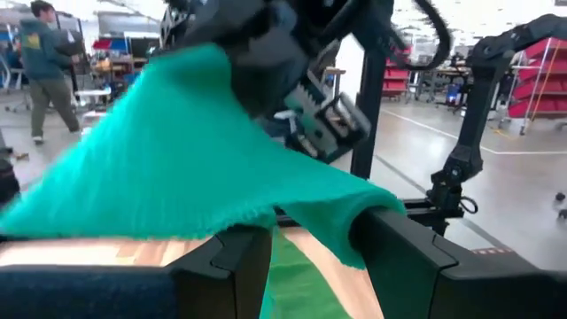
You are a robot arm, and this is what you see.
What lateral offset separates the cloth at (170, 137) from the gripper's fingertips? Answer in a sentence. The lateral shift required before the jaws line up with the cloth at (170, 137) is 2.0 in to the left.
